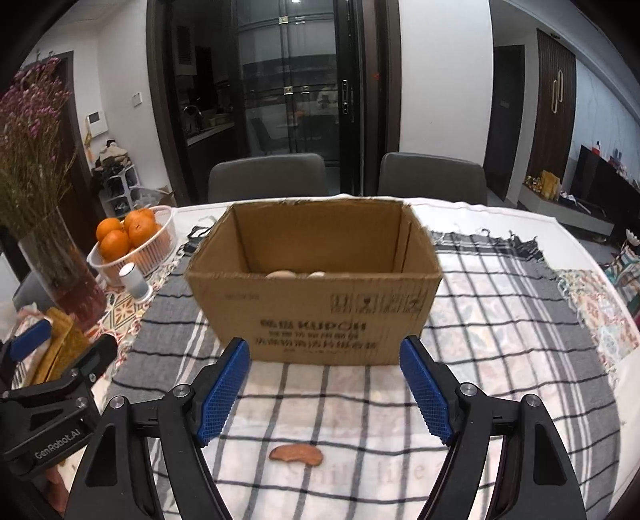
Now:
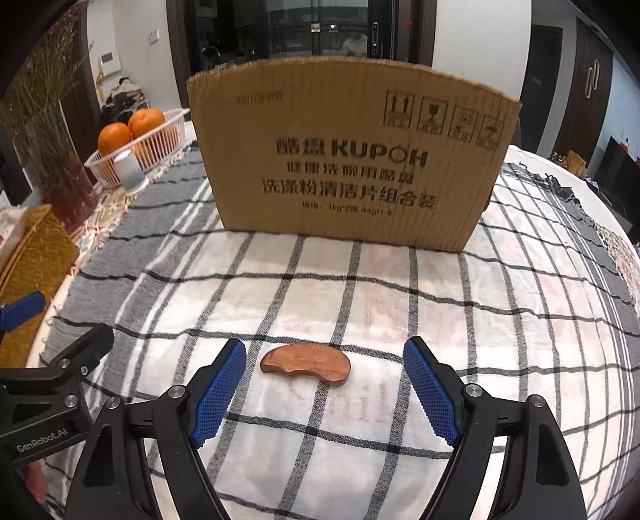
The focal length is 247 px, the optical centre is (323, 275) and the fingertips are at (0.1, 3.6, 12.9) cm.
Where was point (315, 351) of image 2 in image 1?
[301, 447]
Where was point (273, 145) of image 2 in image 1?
[258, 322]
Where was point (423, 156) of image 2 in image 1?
[363, 325]
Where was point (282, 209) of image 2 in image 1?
[270, 351]
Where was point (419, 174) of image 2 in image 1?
[362, 333]
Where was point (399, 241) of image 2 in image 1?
[357, 363]
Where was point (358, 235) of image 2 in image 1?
[327, 362]
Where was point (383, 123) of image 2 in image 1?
[331, 311]
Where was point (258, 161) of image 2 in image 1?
[249, 329]
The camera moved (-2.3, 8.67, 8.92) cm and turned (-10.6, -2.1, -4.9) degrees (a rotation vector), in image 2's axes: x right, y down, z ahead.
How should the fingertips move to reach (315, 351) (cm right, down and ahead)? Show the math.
Same point in image 1: (301, 447)
Lens distortion: too large to triangulate
Depth by eye ≈ 14.7 cm
Right of the camera ≈ -0.5 cm
Down from the camera ≈ 4.7 cm
Offset = (right, down, depth) - fingertips = (-0.5, 4.7, 14.7) - (0.1, 3.6, 12.9) = (-0.6, 1.1, 1.8) cm
Between the fingers? maybe
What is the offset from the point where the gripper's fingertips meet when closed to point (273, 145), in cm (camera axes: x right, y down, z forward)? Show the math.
Same point in image 1: (258, 322)
Lens distortion: too large to triangulate
Depth by eye ≈ 15.1 cm
Right of the camera ≈ -3.4 cm
Down from the camera ≈ -9.0 cm
Offset = (right, down, depth) - fingertips = (-3.4, -9.0, 15.1) - (0.1, 3.6, 12.9) = (-3.5, -12.6, 2.2) cm
Between the fingers? no
